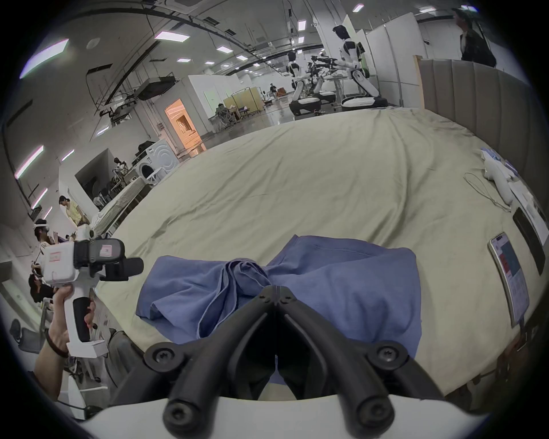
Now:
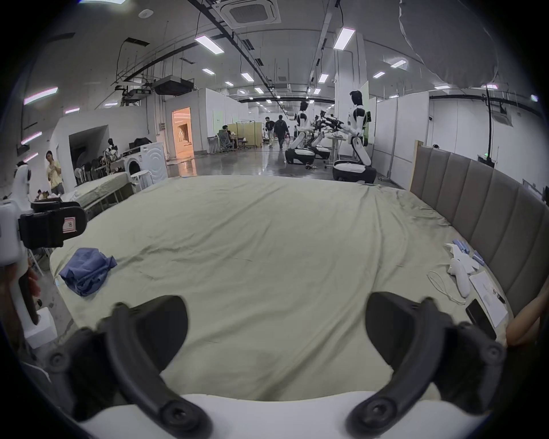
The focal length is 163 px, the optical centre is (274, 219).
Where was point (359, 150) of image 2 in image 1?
[363, 83]
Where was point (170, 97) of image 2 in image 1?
[157, 98]
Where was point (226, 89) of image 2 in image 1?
[209, 69]
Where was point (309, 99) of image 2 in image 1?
[296, 49]
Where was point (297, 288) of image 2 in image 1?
[320, 205]
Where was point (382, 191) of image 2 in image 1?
[395, 111]
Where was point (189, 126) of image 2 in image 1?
[186, 116]
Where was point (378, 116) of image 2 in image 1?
[371, 47]
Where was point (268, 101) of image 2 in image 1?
[256, 65]
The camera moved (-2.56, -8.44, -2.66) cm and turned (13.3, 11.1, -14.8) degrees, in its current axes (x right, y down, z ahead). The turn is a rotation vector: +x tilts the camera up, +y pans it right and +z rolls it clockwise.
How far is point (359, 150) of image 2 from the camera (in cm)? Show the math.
Match in image 1: (363, 83)
Lens distortion: too large to triangulate
Estimated depth ≈ 220.0 cm
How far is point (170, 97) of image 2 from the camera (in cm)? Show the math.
Match in image 1: (157, 98)
Lens distortion: too large to triangulate
Estimated depth ≈ 522.5 cm
